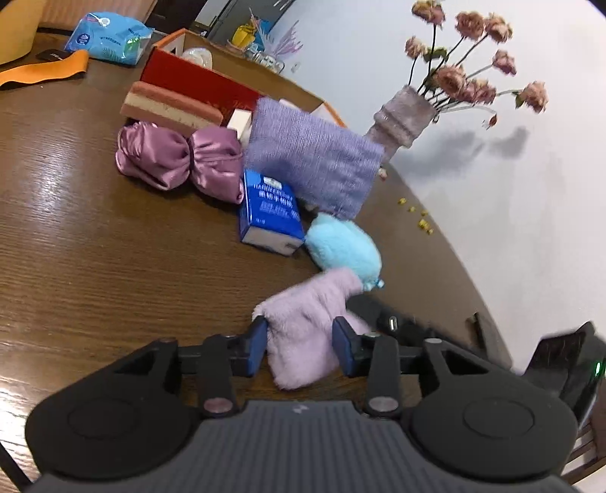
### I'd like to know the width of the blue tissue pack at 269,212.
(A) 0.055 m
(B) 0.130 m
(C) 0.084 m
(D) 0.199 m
(A)

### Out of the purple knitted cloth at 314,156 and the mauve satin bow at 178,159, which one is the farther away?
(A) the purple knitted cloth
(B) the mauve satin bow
(A)

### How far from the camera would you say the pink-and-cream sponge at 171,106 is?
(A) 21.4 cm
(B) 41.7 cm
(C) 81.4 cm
(A)

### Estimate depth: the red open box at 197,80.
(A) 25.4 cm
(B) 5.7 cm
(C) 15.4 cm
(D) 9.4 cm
(A)

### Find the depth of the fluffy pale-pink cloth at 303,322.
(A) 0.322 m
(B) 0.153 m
(B)

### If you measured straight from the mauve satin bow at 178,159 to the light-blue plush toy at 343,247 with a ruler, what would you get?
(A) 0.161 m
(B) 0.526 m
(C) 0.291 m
(A)

